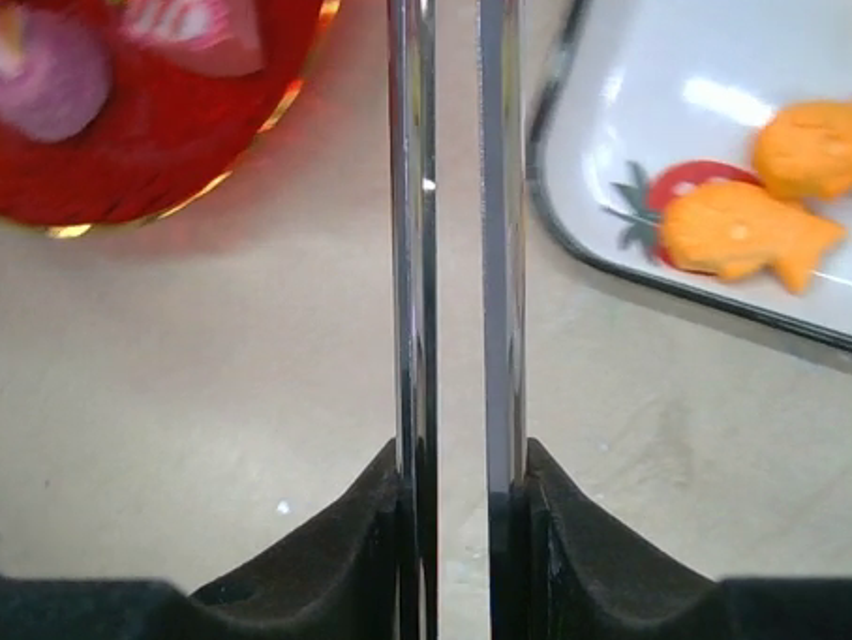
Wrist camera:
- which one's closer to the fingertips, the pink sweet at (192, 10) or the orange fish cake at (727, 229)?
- the orange fish cake
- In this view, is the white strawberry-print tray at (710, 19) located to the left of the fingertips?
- no
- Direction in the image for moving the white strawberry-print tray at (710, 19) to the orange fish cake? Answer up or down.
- down
